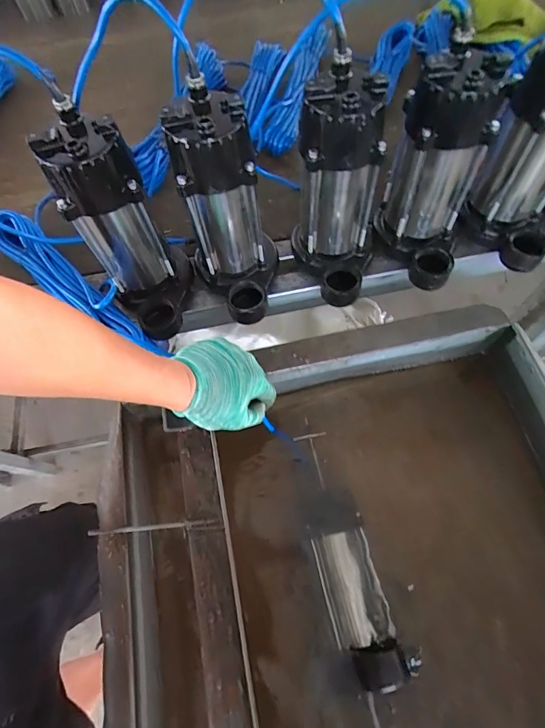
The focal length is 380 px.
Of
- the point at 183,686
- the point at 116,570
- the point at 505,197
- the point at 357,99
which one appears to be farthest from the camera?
the point at 505,197

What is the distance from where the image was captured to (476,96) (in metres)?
0.390

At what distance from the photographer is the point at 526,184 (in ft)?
1.712

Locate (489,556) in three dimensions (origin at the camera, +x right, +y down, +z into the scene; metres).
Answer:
(0.298, 0.263, 0.526)

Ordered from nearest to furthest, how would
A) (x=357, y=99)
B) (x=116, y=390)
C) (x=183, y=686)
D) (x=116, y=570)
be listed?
(x=116, y=390)
(x=357, y=99)
(x=116, y=570)
(x=183, y=686)

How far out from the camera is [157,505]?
54.1cm

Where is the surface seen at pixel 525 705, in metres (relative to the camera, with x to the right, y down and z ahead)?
(0.295, 0.398, 0.448)

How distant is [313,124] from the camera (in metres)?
0.402

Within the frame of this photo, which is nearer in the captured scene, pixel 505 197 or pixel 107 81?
pixel 505 197

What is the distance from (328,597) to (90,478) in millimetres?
1090

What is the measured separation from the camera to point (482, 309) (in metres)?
0.549

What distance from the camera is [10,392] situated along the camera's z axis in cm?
28.1

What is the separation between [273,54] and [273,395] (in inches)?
26.57

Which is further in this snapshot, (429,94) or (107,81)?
(107,81)

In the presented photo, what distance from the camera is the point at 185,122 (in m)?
0.385

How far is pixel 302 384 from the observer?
0.584 m

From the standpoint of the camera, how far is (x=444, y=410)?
60.8 centimetres

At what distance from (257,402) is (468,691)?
1.383 ft

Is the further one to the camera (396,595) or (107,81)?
(107,81)

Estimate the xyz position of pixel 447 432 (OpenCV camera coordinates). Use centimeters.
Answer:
(27.4, 10.7, 60.1)

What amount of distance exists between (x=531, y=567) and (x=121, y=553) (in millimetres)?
525

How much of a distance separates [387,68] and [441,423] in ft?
2.238

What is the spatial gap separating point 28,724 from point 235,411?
14.86 inches
